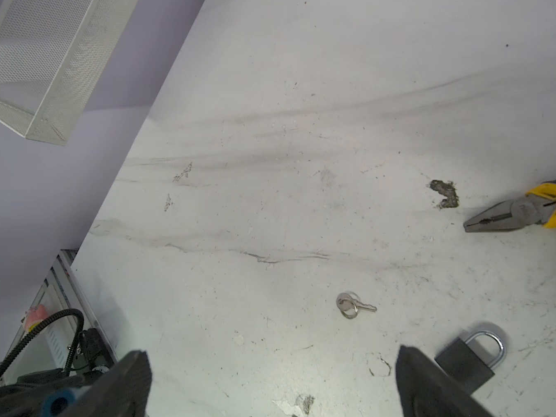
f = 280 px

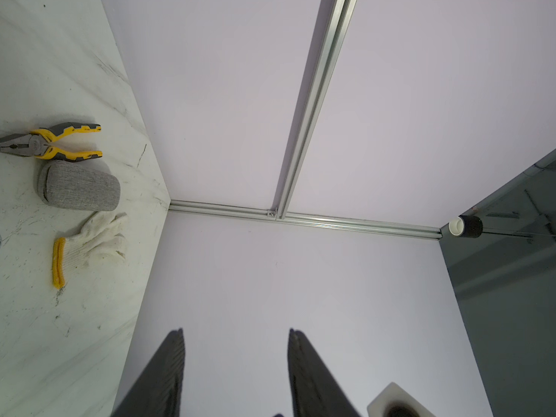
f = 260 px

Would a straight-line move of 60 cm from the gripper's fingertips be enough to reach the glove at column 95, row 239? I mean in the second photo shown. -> yes
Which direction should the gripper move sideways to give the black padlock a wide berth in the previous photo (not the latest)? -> left
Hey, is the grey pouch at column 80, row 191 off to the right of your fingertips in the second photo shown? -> no
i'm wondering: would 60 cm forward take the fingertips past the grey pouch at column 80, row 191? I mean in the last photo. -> yes
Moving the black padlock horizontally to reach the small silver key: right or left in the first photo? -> left
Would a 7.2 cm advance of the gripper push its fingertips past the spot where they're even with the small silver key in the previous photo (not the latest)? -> no
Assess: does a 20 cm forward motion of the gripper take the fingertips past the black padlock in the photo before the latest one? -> yes
